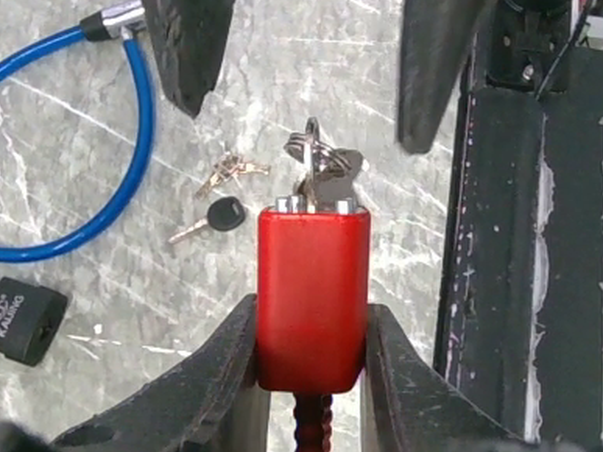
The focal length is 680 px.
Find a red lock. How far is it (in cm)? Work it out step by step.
Pixel: (312, 290)
Endpoints: (311, 393), (315, 213)
Apparent span = √((315 − 311)² + (393 − 213)²) = 180 px
True span ≈ 3.0 cm
Distance from the camera = focal length × true span ÷ apparent span = 680 × 3.0 ÷ 180 = 11.3 cm
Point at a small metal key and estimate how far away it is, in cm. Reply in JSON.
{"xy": [226, 215], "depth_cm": 53.7}
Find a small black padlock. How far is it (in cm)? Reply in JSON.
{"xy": [14, 326], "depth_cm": 48.3}
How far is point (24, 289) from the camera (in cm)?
49.5
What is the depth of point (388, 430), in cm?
8.3
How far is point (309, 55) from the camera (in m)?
0.590
